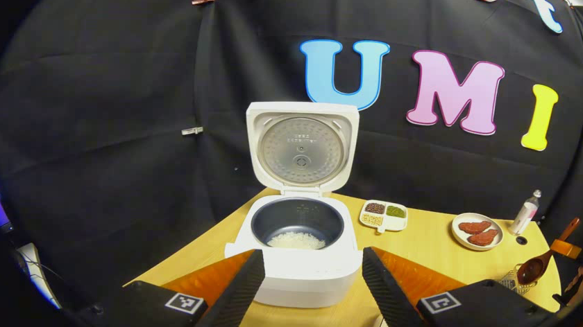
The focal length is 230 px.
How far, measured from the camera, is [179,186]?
3.187 feet

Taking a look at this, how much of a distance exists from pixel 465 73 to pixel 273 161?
0.713 meters

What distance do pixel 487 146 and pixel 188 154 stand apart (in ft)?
4.144

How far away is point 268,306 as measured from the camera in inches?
14.59

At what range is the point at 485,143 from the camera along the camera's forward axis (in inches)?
22.04

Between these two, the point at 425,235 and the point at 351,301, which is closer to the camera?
the point at 351,301

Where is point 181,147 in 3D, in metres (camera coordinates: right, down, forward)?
(-0.514, -0.080, 0.944)

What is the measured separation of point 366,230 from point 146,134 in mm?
921

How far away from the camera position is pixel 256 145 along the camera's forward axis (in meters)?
0.511

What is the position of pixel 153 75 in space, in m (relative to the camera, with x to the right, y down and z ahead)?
(-0.581, -0.395, 0.718)

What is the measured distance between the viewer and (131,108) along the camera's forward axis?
68.3 centimetres

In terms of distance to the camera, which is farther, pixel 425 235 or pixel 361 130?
pixel 361 130

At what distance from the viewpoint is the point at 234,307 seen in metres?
0.088

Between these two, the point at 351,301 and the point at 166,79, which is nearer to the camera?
the point at 351,301

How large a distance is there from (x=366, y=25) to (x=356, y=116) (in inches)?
19.10

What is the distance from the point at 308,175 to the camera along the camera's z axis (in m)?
0.547

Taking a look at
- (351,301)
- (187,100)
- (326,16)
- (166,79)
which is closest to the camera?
(351,301)

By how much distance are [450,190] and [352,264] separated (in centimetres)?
65.1

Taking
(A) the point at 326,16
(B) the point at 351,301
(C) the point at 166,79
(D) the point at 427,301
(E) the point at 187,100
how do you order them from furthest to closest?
1. (E) the point at 187,100
2. (C) the point at 166,79
3. (A) the point at 326,16
4. (B) the point at 351,301
5. (D) the point at 427,301

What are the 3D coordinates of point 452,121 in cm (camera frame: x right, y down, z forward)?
(55.6, -16.1, 60.9)

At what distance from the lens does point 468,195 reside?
65.1 centimetres

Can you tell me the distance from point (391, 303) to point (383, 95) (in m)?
0.748

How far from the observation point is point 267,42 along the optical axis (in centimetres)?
76.9
